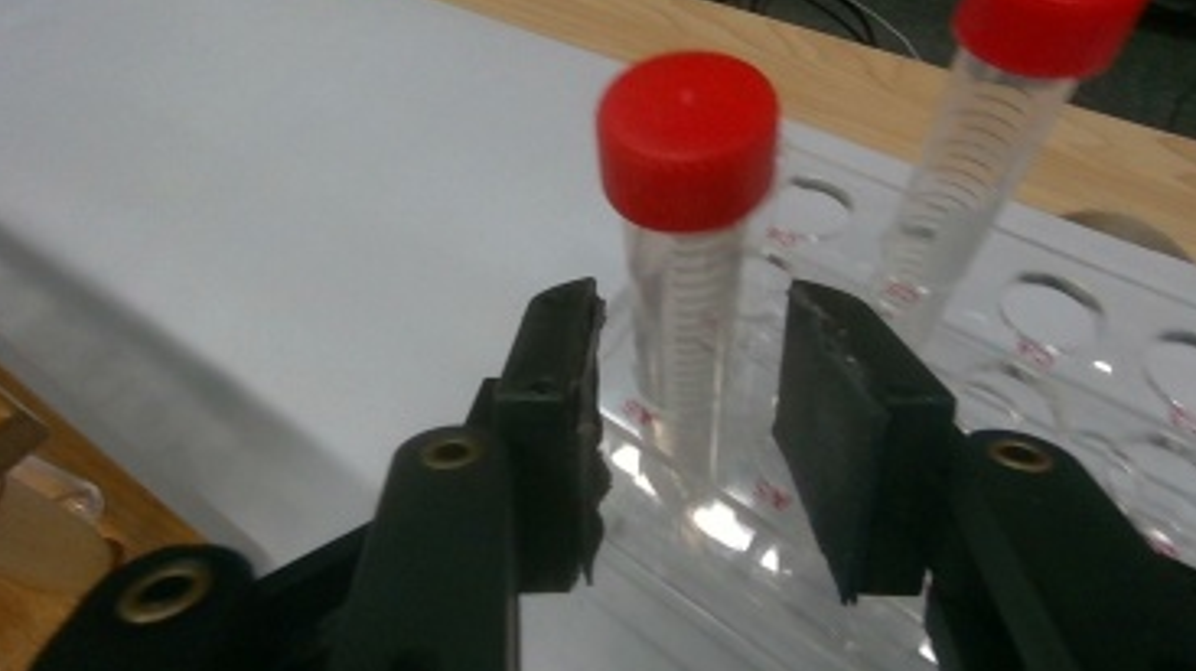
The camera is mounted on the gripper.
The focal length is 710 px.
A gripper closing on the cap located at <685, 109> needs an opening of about 1.9 centimeters.
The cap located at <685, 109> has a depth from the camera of 7.6 centimeters.
